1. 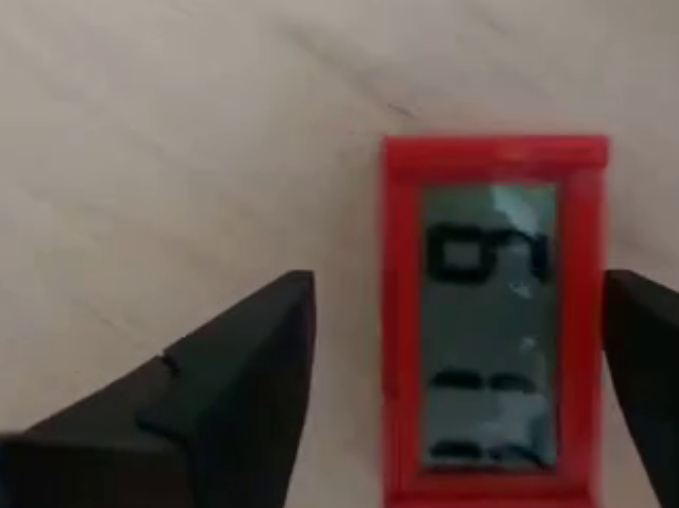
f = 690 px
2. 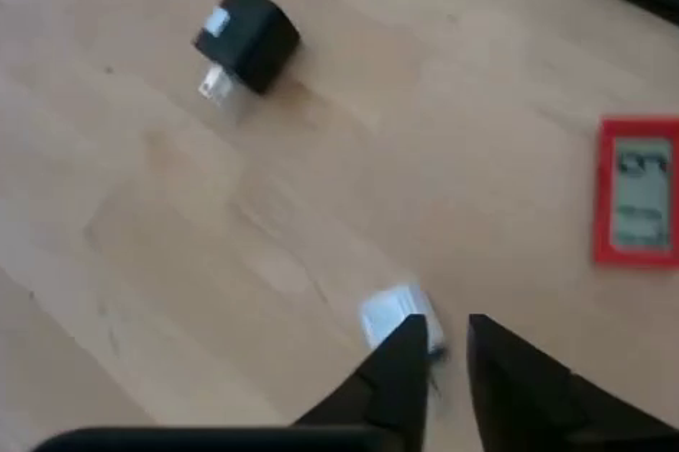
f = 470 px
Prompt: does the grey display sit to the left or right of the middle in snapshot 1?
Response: right

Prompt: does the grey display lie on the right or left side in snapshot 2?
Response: right

